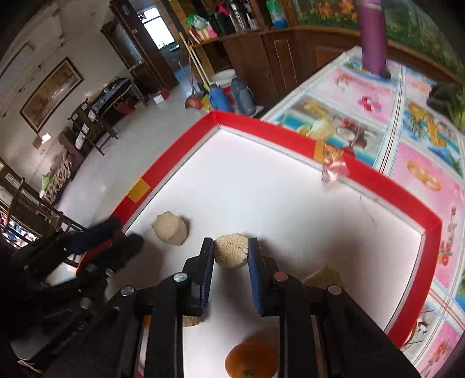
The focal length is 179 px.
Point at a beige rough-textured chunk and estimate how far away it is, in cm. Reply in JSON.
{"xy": [231, 253], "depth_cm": 11.7}
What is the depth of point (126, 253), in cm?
11.0
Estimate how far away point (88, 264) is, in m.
0.084
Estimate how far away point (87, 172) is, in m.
2.346
